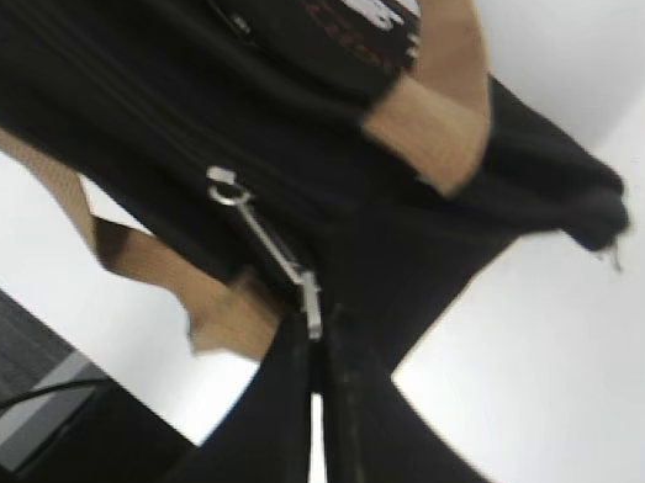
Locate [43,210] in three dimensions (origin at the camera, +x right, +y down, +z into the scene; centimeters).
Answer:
(-16.9, -1.9, 37.1)

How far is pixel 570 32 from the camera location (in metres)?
0.289

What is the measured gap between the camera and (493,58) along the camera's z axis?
299mm

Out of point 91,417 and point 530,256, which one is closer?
point 530,256

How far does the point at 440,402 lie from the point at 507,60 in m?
0.181

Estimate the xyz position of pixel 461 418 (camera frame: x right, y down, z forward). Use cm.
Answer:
(7.5, 9.6, 32.7)

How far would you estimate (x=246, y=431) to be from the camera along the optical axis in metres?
0.079

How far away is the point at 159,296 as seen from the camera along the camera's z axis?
1.180ft

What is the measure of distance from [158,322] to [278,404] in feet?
0.959

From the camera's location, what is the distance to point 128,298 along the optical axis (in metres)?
0.365

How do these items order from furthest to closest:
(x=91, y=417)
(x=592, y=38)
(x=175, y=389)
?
(x=91, y=417), (x=175, y=389), (x=592, y=38)

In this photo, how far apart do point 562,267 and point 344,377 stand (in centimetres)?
24.2

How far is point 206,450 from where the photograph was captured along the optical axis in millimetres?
76

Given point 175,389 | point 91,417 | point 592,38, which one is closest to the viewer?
point 592,38

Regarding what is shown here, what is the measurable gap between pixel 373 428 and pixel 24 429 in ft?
2.435

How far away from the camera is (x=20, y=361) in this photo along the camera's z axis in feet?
5.140

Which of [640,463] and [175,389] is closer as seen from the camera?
[640,463]

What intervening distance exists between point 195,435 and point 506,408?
182mm

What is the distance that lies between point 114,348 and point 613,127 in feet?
0.994

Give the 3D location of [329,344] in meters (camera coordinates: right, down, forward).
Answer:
(0.001, 0.018, 0.104)

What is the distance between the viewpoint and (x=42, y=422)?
2.355 ft

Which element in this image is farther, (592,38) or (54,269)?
(54,269)

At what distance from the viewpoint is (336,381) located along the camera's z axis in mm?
92
